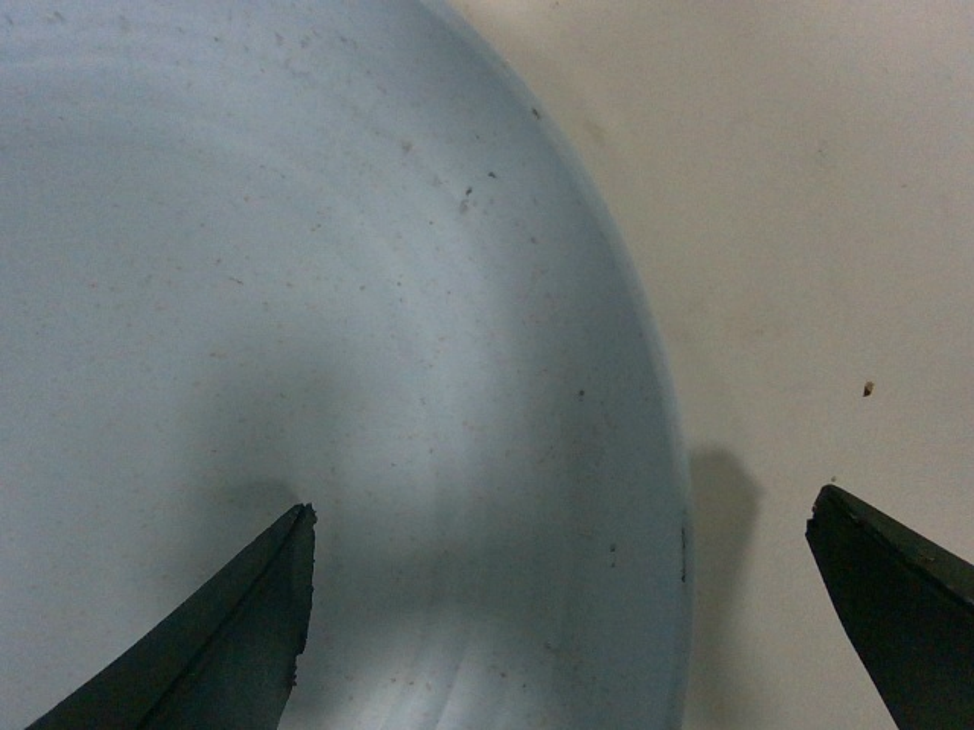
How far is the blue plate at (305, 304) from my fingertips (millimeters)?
55 mm

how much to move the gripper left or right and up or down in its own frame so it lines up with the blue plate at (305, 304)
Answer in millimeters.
left: 42 mm, then up: 25 mm

